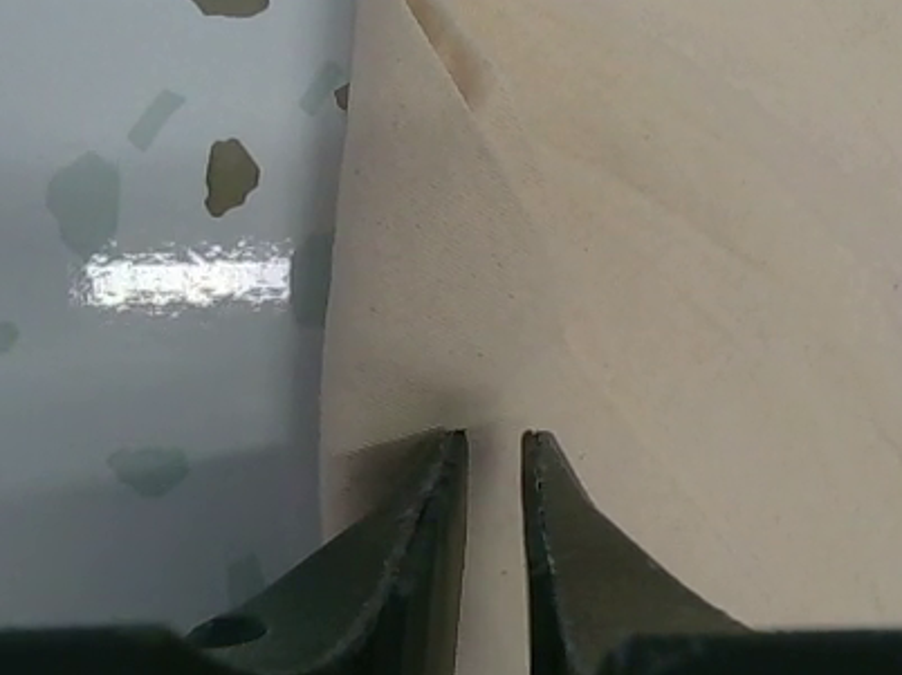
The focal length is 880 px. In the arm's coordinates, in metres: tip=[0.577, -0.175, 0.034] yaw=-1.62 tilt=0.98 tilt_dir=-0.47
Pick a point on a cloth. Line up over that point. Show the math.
Cloth: at (701, 205)
Going straight down, the gripper lands at: (455, 430)
Error right in the picture ≈ 0.056 m
Error up in the picture ≈ 0.045 m
Picture right, in the arm's axes = (cos(yaw), sin(yaw)) = (cos(-1.62), sin(-1.62)) = (-0.049, -0.999)
Picture up, in the arm's axes = (-sin(yaw), cos(yaw)) = (0.999, -0.049)
Move = error right * picture right + error up * picture up = 0.056 * (-0.049, -0.999) + 0.045 * (0.999, -0.049) = (0.042, -0.058) m
New position = tip + move = (0.577, -0.175) + (0.042, -0.058) = (0.619, -0.233) m
Distance to move = sqrt(0.042^2 + (-0.058)^2) = 0.072 m
Lined up before the move (within 0.02 m)? 0.072 >= 0.02, so no
